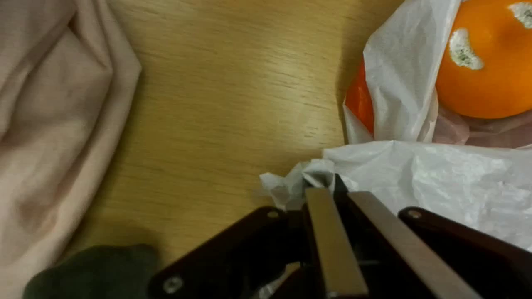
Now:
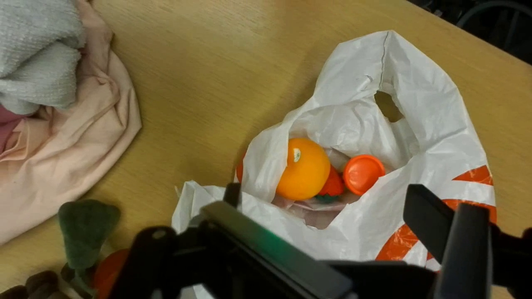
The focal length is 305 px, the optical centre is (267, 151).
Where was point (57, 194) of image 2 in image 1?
[8, 264]
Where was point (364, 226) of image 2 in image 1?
out of view
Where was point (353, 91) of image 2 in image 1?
out of view
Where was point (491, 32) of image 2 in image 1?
out of view
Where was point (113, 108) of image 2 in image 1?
[71, 32]
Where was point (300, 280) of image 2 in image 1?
on the gripper
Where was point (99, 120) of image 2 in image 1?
[45, 64]
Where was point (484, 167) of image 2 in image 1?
out of view
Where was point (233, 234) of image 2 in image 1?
on the gripper
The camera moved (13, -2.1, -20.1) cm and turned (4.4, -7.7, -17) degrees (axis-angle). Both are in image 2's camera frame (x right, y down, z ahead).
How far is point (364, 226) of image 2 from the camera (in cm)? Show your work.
In image 1: out of view, so can't triangulate
Depth: about 32.6 cm
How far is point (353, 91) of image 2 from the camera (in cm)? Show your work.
In image 1: out of view, so can't triangulate
Depth: about 36.9 cm
